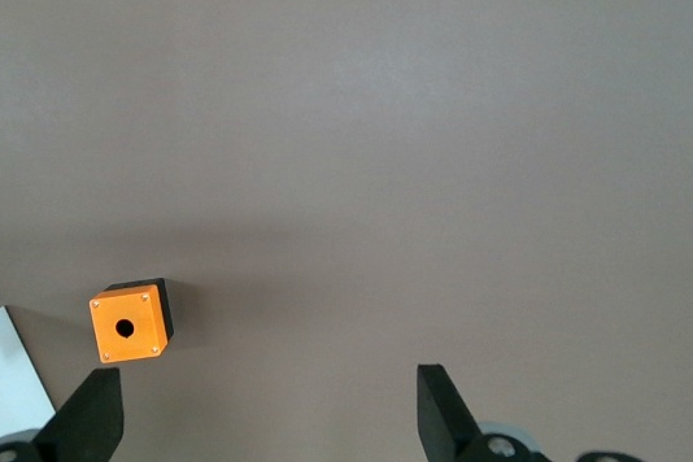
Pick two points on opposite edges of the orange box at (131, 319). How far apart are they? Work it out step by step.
Actual span ~ 9.1 cm
Edge pixels: (125, 283), (138, 358)
Span in the image = sqrt((138 - 125)**2 + (358 - 283)**2) = 76 px
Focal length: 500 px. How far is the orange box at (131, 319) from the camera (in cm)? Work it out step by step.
Depth = focal length * actual span / span in the image = 500 * 9.1 / 76 = 59.9 cm
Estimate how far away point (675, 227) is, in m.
0.623
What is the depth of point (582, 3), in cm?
59.4
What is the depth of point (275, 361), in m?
0.653
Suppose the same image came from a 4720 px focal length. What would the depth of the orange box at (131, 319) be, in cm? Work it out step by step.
Depth = focal length * actual span / span in the image = 4720 * 9.1 / 76 = 565.2 cm
